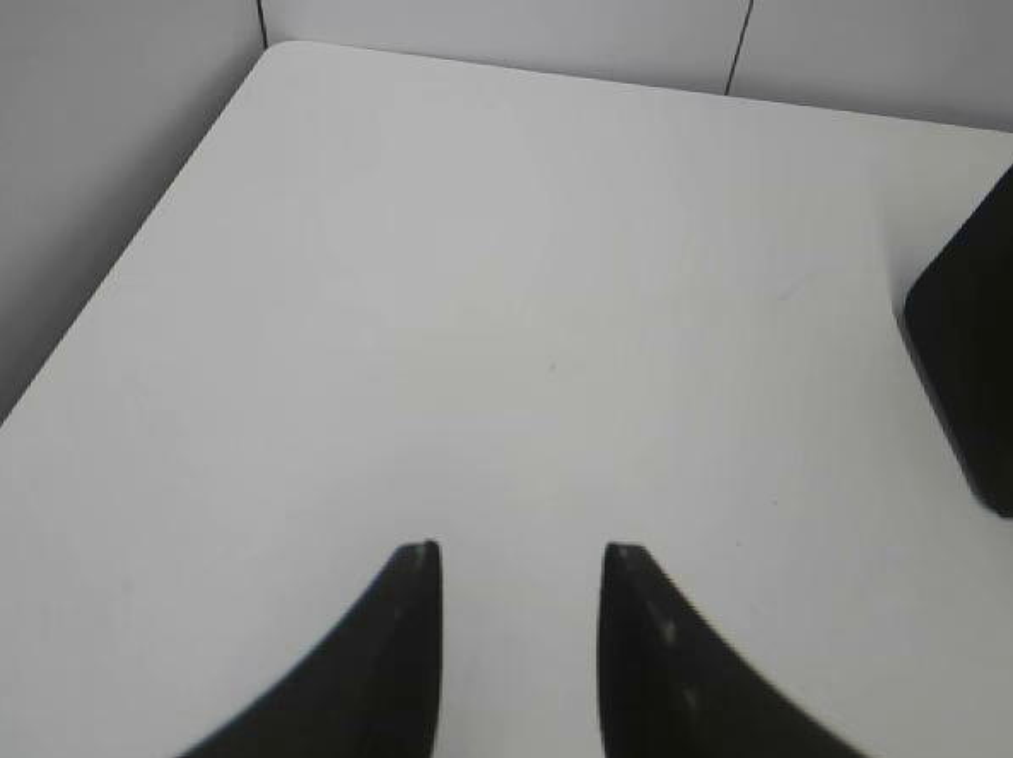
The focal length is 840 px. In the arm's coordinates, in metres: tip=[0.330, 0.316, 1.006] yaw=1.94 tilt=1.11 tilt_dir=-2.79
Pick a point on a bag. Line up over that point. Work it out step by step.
Bag: pixel (991, 350)
Spot straight below the gripper: below the image
Gap right in the image ≈ 0.239 m
Gap up in the image ≈ 0.230 m
Image right, in the arm's axes = (cos(yaw), sin(yaw)) = (cos(1.94), sin(1.94)) = (-0.361, 0.933)
Image up, in the arm's axes = (-sin(yaw), cos(yaw)) = (-0.933, -0.361)
Move = gap right × image right + gap up × image up = 0.239 × (-0.361, 0.933) + 0.230 × (-0.933, -0.361) = (-0.301, 0.140) m
New position = tip + move = (0.330, 0.316) + (-0.301, 0.140) = (0.029, 0.456) m
Distance to move = √((-0.301)² + 0.140²) = 0.332 m
Lined up before moving (within 0.02 m)? 0.332 ≥ 0.02, so no
